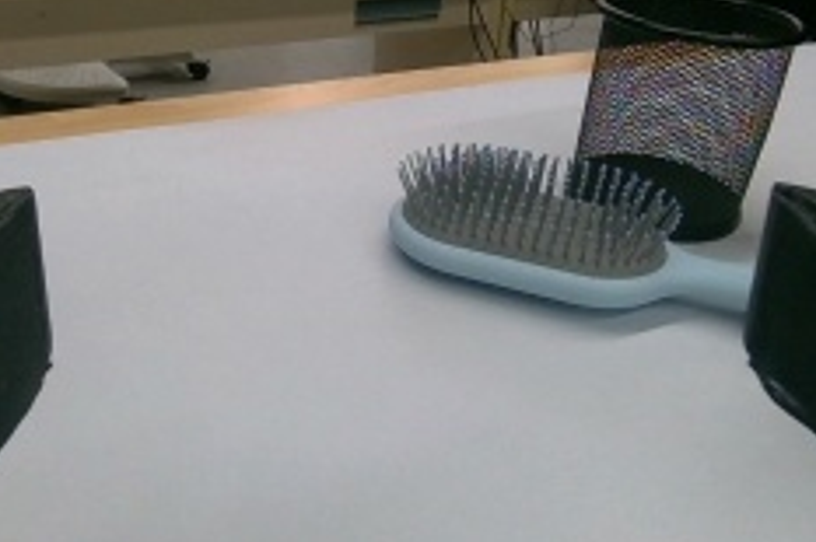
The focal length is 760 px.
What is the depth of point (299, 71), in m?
2.340
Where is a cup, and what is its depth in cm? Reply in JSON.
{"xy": [695, 47], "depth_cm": 31.1}
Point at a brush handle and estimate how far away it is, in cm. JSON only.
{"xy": [702, 281], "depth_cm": 30.0}
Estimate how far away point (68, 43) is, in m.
1.441
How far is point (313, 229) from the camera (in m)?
0.351
